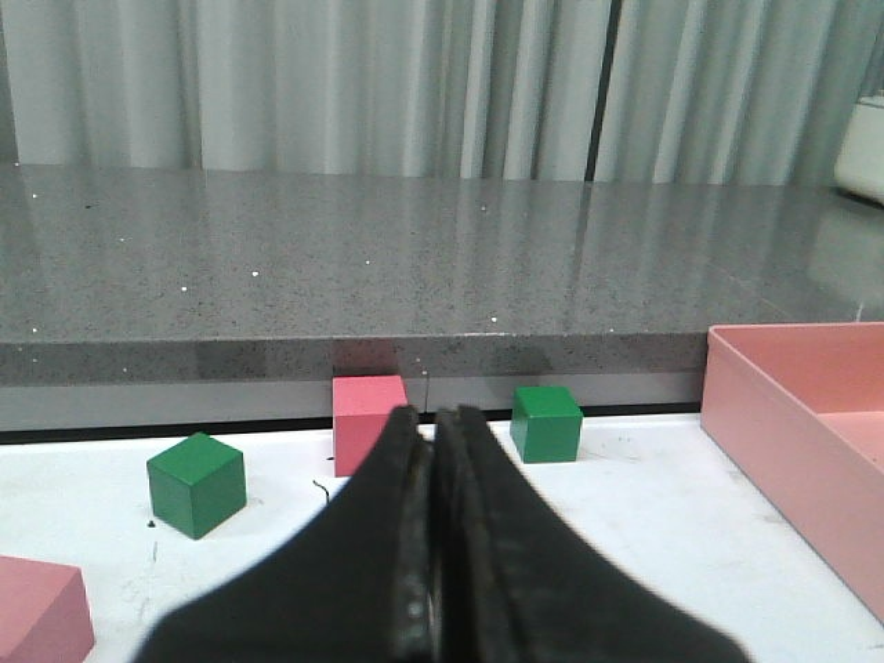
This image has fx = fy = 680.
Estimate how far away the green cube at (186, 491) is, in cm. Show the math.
Physical size ≈ 7.1 cm
Edge pixels: (154, 510), (241, 460)
Size in the image = √((241 - 154)² + (510 - 460)²) = 100 px
Depth = focal length × physical size / size in the image = 680 × 7.1 / 100 = 48.3 cm
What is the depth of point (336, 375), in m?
0.59
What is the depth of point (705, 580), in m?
0.47
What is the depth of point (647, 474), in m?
0.58
